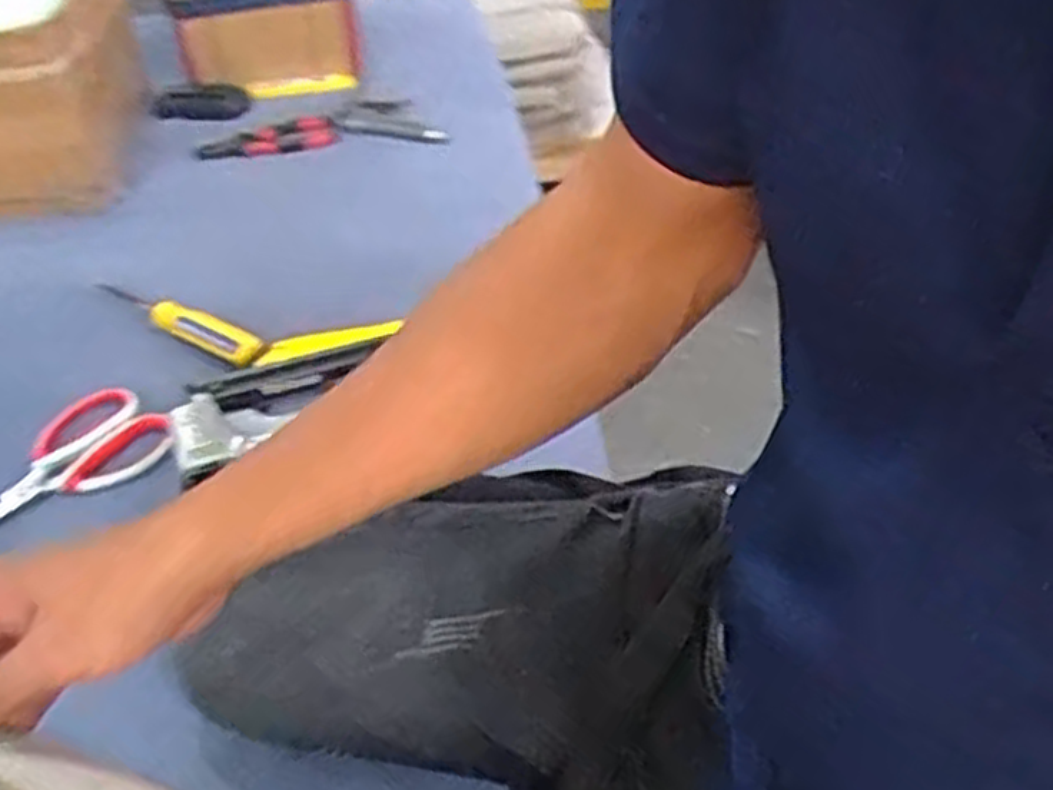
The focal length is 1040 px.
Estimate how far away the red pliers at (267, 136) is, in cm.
112.1
